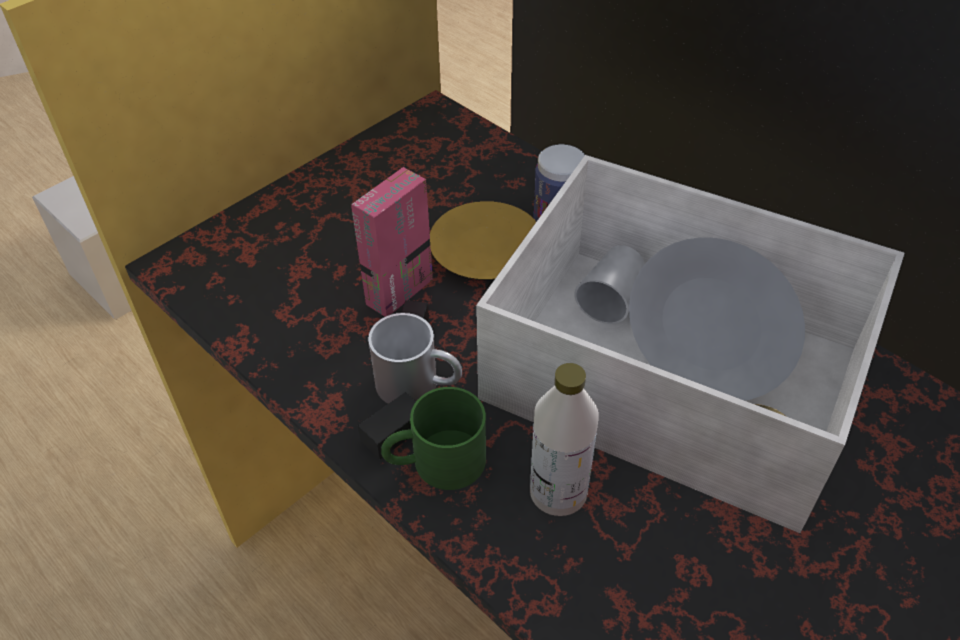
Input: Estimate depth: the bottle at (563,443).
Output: approx. 35.8 inches
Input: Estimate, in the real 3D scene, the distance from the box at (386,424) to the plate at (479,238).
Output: approx. 14.4 inches
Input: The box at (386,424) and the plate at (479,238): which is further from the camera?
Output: the plate
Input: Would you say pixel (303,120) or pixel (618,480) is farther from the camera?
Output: pixel (303,120)
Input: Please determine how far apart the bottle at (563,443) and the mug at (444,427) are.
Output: approx. 8.4 inches
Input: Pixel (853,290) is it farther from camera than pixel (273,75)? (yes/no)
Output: no
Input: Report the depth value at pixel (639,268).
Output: approx. 47.2 inches
